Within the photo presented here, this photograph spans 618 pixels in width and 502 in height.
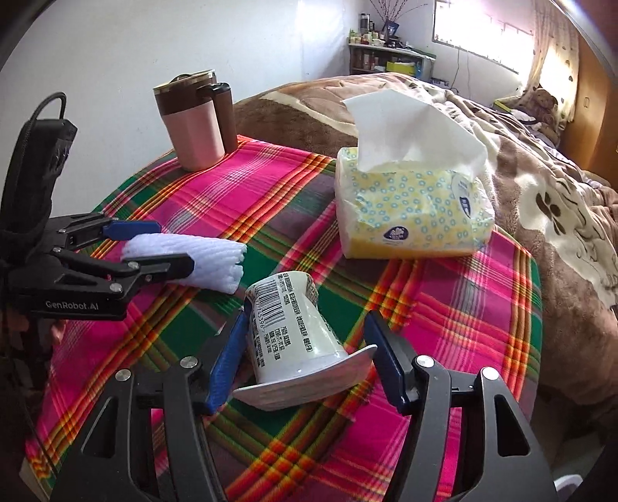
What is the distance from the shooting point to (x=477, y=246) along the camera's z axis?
16.2 cm

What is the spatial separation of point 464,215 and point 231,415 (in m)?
0.221

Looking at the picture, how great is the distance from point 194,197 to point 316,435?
0.265m

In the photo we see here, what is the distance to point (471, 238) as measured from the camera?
0.158m

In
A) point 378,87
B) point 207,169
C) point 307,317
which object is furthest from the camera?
point 378,87

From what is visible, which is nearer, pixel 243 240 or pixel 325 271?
pixel 325 271

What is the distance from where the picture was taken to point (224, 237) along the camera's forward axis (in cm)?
21.3

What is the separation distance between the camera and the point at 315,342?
3.87 inches

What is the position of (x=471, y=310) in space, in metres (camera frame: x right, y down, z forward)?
(0.137, 0.044, 0.154)

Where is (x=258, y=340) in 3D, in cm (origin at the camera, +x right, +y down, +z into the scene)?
(-2.0, 3.9, 10.3)

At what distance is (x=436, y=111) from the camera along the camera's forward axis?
0.141 meters

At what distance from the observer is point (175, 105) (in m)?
0.218

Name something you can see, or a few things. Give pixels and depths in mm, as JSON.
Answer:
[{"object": "tipped yogurt cup", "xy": [290, 324], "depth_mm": 103}]

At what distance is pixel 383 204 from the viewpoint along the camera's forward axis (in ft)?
0.540

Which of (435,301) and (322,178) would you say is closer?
(435,301)

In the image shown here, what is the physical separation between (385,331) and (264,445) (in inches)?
4.03

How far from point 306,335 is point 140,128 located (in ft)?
3.985

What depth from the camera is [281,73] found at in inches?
48.42
